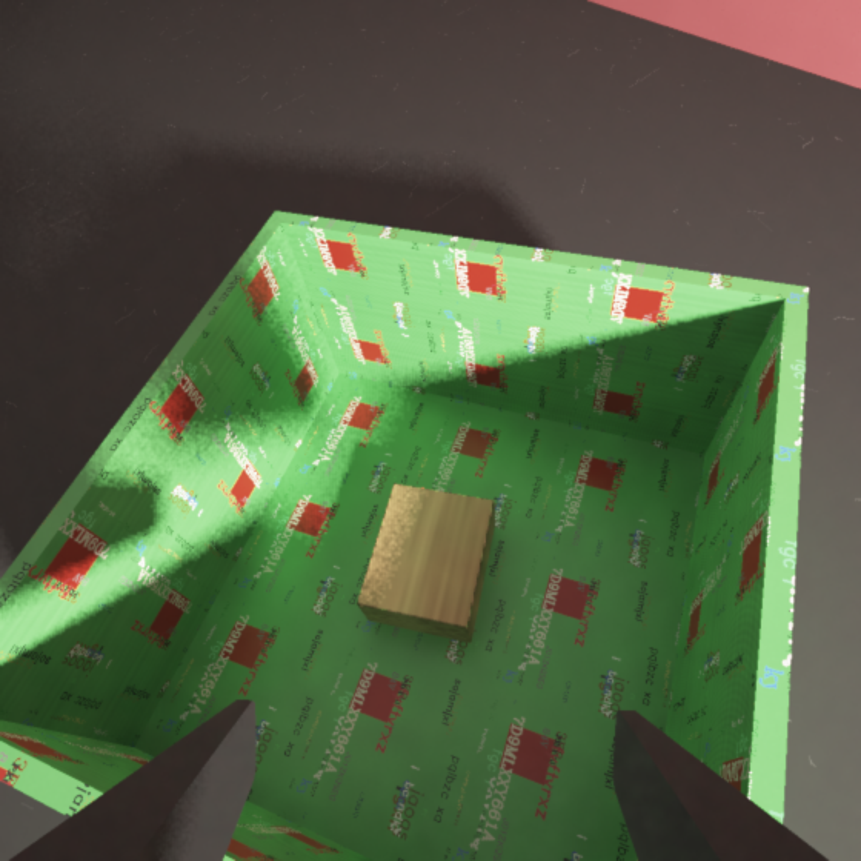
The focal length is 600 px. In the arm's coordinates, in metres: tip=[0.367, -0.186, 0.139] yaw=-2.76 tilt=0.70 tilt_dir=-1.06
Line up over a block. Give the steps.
Block: pixel (429, 561)
Going straight down, the gripper lands at: (465, 773)
Offset right in the image ≈ -0.010 m
Offset up in the image ≈ 0.059 m
Image right, in the arm's axes = (cos(yaw), sin(yaw)) = (cos(-2.76), sin(-2.76)) = (-0.928, -0.372)
Image up, in the arm's axes = (-sin(yaw), cos(yaw)) = (0.372, -0.928)
Move = offset right · image right + offset up · image up = -0.010 · (-0.928, -0.372) + 0.059 · (0.372, -0.928) = (0.031, -0.051) m
Target = tip + move = (0.367, -0.186) + (0.031, -0.051) = (0.398, -0.237) m
Distance to move = √(0.031² + (-0.051)²) = 0.060 m
Lined up before moving (within 0.02 m)? 0.060 ≥ 0.02, so no
